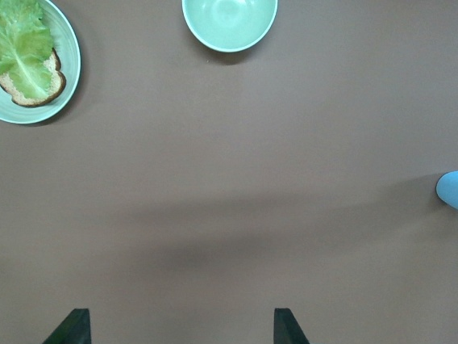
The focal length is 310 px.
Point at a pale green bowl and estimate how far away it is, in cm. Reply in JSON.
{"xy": [229, 26], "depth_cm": 48.6}
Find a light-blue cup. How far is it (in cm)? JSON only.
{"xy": [444, 181], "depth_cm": 52.7}
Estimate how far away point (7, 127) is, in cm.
52.8
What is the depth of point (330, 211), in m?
0.554
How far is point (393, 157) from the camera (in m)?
0.534
